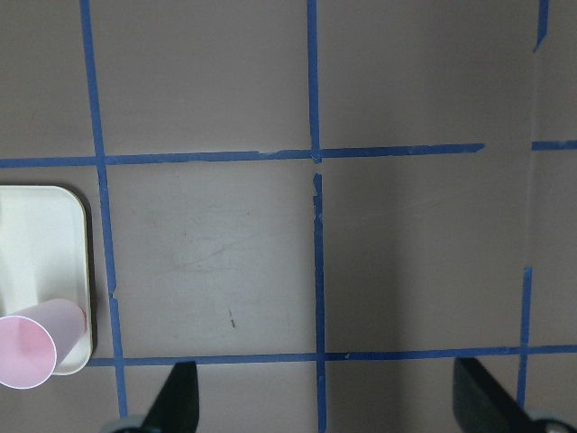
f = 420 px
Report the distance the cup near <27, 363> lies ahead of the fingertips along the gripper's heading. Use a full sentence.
Measured along the approach axis, the fingertips are short of the cup near <27, 363> by 27.5 cm.
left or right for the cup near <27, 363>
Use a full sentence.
Relative to the end effector, the cup near <27, 363> falls on the left.
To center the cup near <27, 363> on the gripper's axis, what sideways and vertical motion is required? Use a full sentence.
To line the gripper up with the cup near <27, 363> in its own frame, it should move 30.0 cm to the left and 13.1 cm down.
